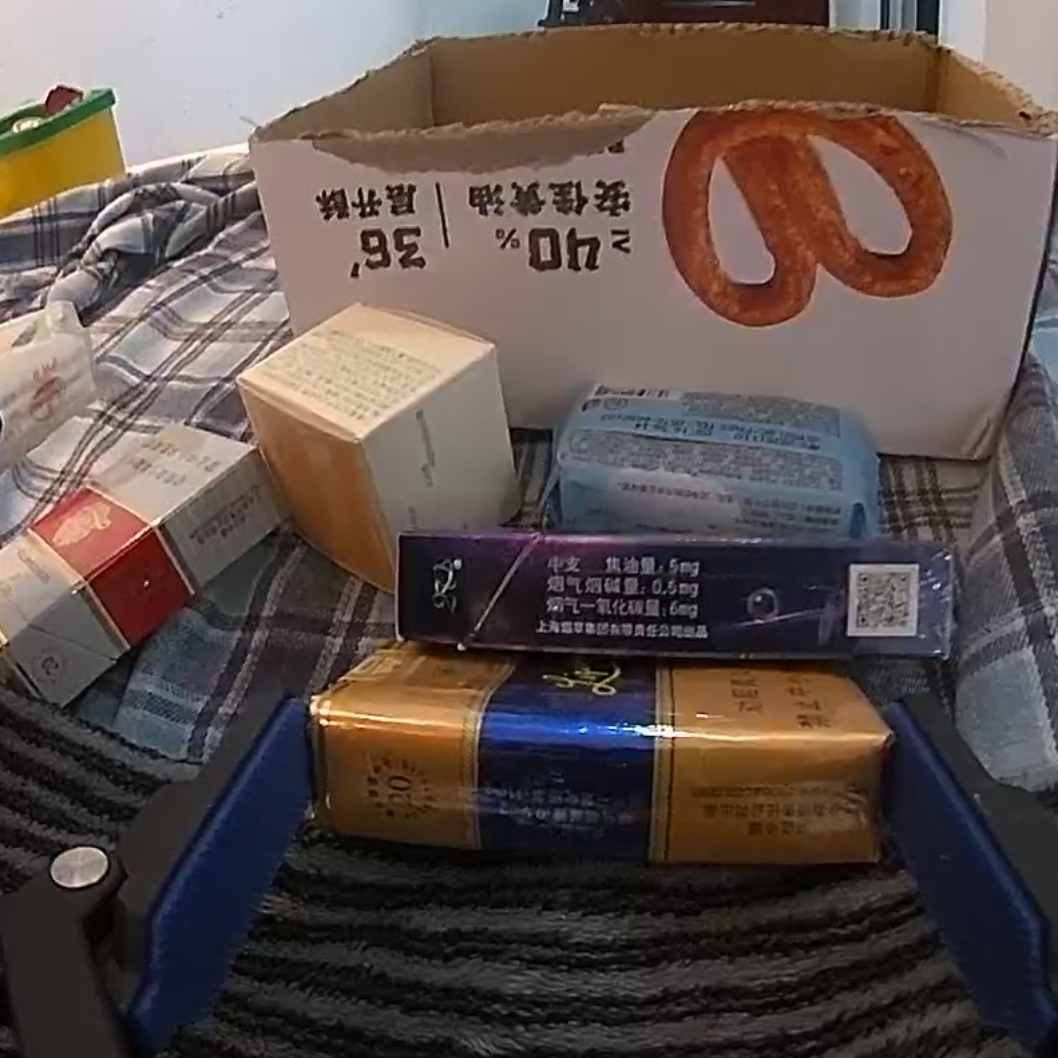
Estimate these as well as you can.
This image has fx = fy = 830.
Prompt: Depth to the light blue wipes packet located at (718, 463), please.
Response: 184 mm

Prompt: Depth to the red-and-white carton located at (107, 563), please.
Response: 167 mm

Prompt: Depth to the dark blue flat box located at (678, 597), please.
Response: 133 mm

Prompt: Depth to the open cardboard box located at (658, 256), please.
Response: 196 mm

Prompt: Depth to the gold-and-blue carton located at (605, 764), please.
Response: 104 mm

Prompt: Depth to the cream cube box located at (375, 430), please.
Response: 165 mm

